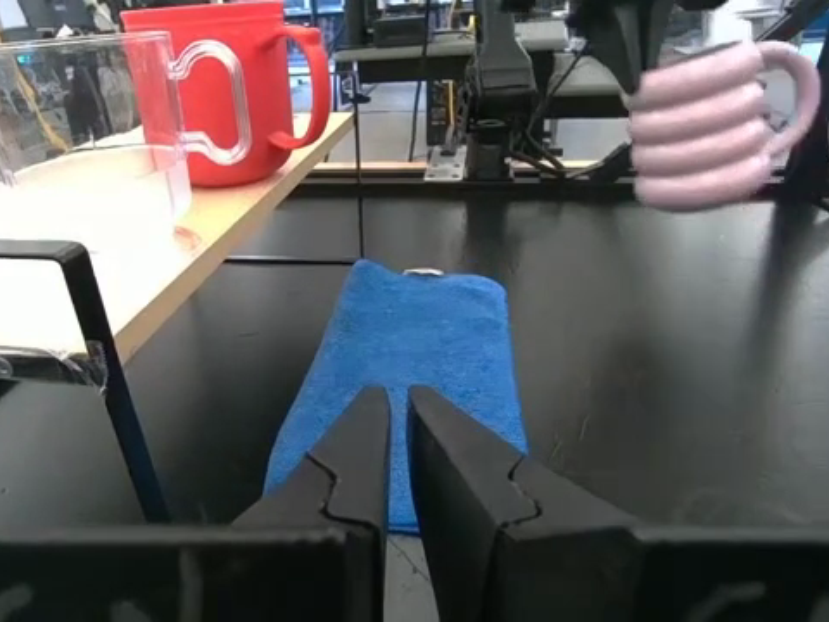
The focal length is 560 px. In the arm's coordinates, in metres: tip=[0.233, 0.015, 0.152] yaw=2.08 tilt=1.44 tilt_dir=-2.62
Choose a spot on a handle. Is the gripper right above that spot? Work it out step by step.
Handle: pixel (206, 49)
Where the gripper would land: below the picture
Error right in the picture ≈ -0.059 m
Error up in the picture ≈ 0.139 m
Picture right, in the arm's axes = (cos(yaw), sin(yaw)) = (cos(2.08), sin(2.08)) = (-0.487, 0.873)
Picture up, in the arm's axes = (-sin(yaw), cos(yaw)) = (-0.873, -0.487)
Move = error right × picture right + error up × picture up = -0.059 × (-0.487, 0.873) + 0.139 × (-0.873, -0.487) = (-0.093, -0.119) m
Goal = tip + move = (0.233, 0.015) + (-0.093, -0.119) = (0.140, -0.104) m
Distance to move = √((-0.093)² + (-0.119)²) = 0.151 m
Lined up (within 0.02 m)? 0.151 ≥ 0.02, so no
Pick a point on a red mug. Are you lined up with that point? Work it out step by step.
Red mug: pixel (247, 26)
Where the gripper would land: below the picture
Error right in the picture ≈ -0.057 m
Error up in the picture ≈ 0.228 m
Picture right, in the arm's axes = (cos(yaw), sin(yaw)) = (cos(2.08), sin(2.08)) = (-0.487, 0.873)
Picture up, in the arm's axes = (-sin(yaw), cos(yaw)) = (-0.873, -0.487)
Move = error right × picture right + error up × picture up = -0.057 × (-0.487, 0.873) + 0.228 × (-0.873, -0.487) = (-0.171, -0.161) m
Goal = tip + move = (0.233, 0.015) + (-0.171, -0.161) = (0.062, -0.146) m
Distance to move = √((-0.171)² + (-0.161)²) = 0.235 m
Lined up (within 0.02 m)? 0.235 ≥ 0.02, so no
